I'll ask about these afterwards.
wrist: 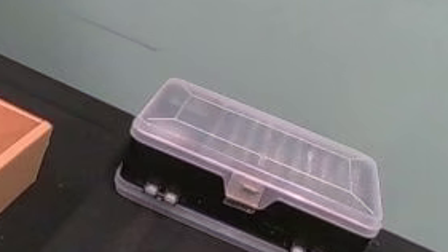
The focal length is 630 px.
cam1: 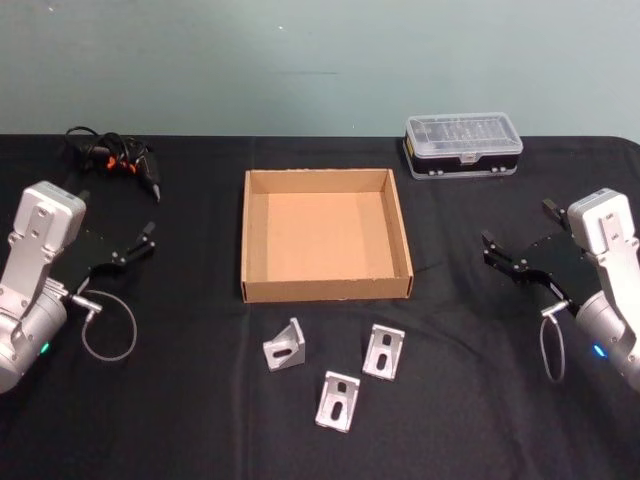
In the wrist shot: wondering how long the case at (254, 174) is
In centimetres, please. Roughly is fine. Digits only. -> 15
